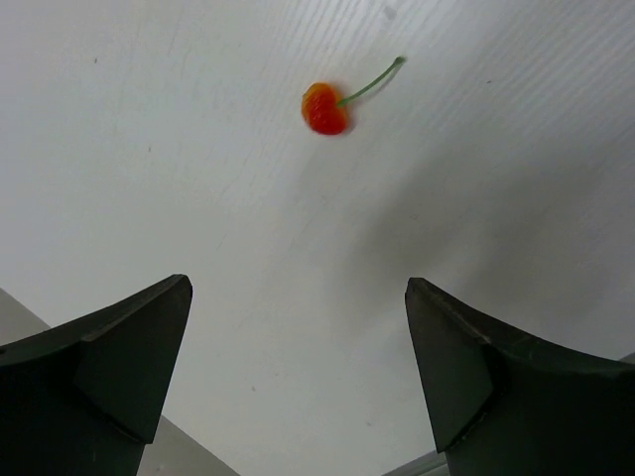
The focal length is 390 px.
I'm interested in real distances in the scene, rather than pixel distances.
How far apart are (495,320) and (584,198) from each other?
11.4 cm

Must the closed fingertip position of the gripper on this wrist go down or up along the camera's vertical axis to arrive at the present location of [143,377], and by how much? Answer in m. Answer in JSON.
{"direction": "down", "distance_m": 0.022}

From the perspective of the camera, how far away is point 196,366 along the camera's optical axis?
35.9 cm

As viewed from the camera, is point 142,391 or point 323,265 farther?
point 323,265

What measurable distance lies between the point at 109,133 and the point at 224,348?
189mm

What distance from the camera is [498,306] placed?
21.5 cm

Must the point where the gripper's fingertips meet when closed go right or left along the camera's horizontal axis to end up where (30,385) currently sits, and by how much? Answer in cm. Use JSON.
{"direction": "left", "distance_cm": 4.3}

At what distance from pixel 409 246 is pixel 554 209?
0.072 meters

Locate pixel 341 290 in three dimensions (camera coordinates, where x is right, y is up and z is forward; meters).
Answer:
(0.021, -0.031, 0.252)

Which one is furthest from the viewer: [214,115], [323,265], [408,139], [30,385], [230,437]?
[230,437]

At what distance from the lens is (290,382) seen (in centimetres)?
31.8

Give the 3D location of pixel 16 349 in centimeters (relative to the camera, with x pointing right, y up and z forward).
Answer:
(-5.9, -2.2, 7.8)

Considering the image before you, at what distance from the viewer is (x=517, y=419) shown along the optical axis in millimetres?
70

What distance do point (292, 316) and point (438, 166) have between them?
14.8 centimetres

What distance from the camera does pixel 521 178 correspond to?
180 mm

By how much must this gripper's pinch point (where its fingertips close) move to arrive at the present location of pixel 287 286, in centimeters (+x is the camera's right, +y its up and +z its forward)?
(-1.0, -1.4, 11.9)

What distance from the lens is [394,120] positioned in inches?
7.44

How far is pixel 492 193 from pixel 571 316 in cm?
8.0

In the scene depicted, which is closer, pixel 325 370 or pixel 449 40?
pixel 449 40

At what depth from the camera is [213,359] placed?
1.128ft

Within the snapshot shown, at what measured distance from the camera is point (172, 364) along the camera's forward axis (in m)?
0.133

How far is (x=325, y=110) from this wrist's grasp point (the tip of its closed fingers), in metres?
0.089

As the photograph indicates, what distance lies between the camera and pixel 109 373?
0.304 feet

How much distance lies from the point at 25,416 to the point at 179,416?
403 mm

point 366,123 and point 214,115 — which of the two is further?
point 214,115

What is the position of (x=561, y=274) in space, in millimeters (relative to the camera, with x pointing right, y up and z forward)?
(126, -16, 194)

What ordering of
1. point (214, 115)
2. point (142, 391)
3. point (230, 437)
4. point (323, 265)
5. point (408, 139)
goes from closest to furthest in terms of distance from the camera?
1. point (142, 391)
2. point (408, 139)
3. point (214, 115)
4. point (323, 265)
5. point (230, 437)
